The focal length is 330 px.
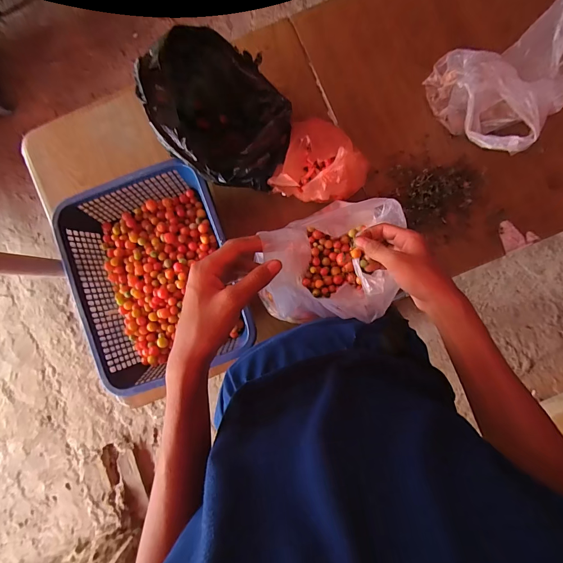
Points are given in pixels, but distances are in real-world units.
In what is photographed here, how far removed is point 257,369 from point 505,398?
26.8 centimetres

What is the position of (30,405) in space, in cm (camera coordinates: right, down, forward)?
(-106.0, 52.6, 138.9)

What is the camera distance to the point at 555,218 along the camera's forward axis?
616mm

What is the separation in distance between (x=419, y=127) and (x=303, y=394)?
57.5 centimetres

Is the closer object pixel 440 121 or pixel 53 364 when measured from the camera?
pixel 440 121

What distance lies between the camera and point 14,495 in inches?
53.62

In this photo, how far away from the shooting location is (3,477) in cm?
136.7

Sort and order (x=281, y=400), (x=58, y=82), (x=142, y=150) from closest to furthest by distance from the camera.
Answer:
(x=281, y=400) → (x=142, y=150) → (x=58, y=82)

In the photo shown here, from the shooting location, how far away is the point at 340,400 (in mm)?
290

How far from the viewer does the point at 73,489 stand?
4.419 ft

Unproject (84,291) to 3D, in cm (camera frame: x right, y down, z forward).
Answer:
(-34.3, 1.8, 57.3)

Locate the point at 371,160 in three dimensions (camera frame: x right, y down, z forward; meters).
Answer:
(0.177, -0.239, 0.649)

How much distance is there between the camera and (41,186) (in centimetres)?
68.7

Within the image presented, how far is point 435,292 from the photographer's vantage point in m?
0.366

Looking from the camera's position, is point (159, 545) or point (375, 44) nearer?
point (159, 545)

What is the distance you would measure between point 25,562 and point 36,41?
7.321 ft

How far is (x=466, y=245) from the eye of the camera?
62.7 cm

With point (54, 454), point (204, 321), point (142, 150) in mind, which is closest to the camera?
point (204, 321)

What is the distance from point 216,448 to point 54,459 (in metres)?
1.518

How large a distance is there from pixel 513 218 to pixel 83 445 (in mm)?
1665

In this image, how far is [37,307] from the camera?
1.421 m

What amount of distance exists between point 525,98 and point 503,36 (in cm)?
32.3
